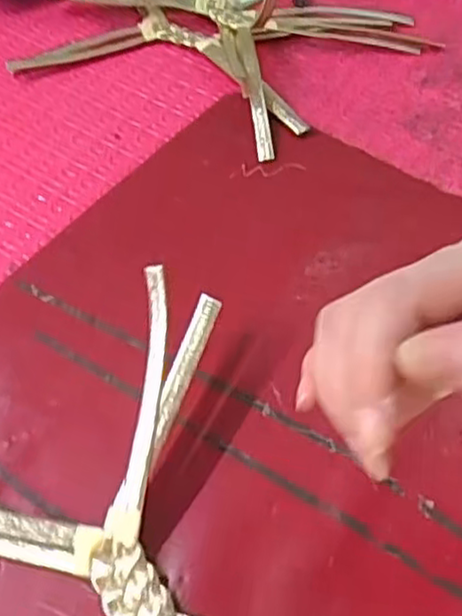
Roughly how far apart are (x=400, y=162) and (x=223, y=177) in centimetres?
12.0

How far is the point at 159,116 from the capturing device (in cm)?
48.6

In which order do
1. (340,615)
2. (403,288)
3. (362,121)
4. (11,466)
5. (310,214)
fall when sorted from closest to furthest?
(403,288) < (340,615) < (11,466) < (310,214) < (362,121)

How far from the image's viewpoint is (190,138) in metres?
0.437

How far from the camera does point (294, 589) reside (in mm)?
287

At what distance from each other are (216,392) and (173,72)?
280mm

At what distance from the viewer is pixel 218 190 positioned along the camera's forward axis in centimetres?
41.8

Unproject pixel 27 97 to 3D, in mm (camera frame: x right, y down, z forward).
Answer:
(-145, -150, 493)

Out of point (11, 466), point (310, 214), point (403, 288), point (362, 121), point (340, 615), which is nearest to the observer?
point (403, 288)

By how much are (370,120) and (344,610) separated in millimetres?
326

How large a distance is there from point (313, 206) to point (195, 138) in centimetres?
9.0

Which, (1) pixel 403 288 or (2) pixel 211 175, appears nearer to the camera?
(1) pixel 403 288

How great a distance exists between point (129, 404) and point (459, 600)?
0.161 m

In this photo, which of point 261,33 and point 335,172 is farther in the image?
point 261,33

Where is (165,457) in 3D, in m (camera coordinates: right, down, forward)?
(-0.030, 0.068, 0.322)

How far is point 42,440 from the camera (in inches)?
12.61

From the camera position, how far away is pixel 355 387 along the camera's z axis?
0.183 metres

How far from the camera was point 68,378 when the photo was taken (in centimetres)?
33.9

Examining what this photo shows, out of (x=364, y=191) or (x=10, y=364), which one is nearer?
(x=10, y=364)

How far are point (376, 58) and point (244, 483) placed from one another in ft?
1.144

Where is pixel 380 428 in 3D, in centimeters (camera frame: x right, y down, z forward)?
(3.8, 3.0, 17.9)

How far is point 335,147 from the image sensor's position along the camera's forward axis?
43.7 cm

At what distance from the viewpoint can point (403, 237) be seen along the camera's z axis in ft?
1.288
